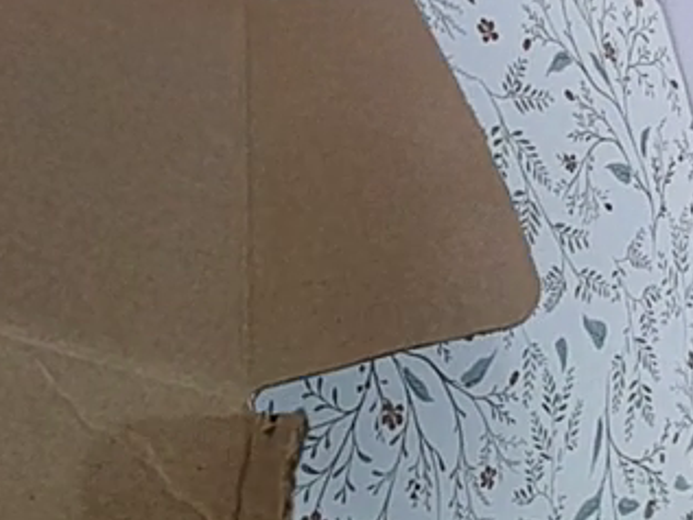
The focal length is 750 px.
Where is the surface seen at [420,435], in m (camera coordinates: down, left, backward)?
(0.100, -0.044, -0.418)

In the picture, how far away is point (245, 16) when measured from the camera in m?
0.204

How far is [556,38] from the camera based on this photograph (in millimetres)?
493

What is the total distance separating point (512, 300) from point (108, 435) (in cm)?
7.8

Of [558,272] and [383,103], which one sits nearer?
[383,103]

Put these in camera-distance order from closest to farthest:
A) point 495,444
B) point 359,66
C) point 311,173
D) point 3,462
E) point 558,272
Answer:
point 3,462, point 311,173, point 359,66, point 495,444, point 558,272

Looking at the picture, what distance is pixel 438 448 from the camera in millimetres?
425

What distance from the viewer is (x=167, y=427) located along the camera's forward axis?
0.117 meters

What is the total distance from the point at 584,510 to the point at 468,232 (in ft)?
1.393

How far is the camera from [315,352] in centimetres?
13.2

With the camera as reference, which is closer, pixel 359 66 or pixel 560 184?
pixel 359 66

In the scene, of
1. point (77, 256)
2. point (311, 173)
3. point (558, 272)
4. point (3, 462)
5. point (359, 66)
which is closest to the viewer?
point (3, 462)

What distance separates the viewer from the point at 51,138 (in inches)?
5.40

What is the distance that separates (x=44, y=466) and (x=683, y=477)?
603mm

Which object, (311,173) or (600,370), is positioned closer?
(311,173)

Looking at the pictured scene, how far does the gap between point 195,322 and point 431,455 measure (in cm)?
31.9

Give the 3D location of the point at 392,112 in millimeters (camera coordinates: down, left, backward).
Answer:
(-36, -11, -179)

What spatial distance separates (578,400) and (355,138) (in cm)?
38.3

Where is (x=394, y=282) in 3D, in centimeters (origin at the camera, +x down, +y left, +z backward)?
(0.4, -0.9, -14.3)

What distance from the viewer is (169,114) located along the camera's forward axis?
15.9cm

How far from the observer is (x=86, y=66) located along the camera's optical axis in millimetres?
155

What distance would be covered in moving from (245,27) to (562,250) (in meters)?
0.341

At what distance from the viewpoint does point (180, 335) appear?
126 millimetres
